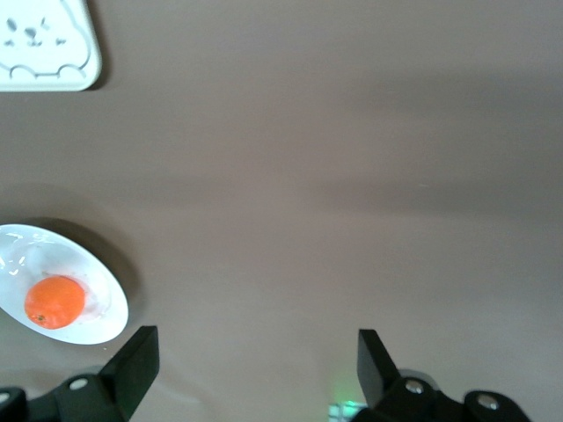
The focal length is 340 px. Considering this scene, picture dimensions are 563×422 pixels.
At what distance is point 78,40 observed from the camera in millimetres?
321

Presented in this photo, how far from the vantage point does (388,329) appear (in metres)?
0.467

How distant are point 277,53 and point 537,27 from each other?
0.705ft

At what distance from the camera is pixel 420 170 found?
0.349 meters

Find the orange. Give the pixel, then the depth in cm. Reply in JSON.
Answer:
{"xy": [54, 302], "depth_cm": 45.0}

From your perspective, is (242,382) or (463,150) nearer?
(463,150)

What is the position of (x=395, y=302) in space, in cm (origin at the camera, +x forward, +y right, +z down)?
(44.1, 14.5, 11.8)

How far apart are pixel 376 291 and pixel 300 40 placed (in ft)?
1.004

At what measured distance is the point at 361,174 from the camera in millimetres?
359

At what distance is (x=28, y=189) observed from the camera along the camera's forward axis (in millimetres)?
429

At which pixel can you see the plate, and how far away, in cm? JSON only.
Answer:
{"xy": [99, 327], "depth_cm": 51.1}

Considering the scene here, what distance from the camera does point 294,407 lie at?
0.592 meters

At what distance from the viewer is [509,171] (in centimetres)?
33.7

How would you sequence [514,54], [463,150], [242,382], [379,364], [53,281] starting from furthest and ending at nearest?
[242,382], [53,281], [463,150], [514,54], [379,364]

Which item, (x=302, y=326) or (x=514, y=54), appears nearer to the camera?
(x=514, y=54)

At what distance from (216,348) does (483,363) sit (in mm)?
393

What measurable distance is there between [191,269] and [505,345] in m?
0.435

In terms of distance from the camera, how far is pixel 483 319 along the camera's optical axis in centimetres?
43.6

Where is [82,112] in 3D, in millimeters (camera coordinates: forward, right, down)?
(365, -218, -108)
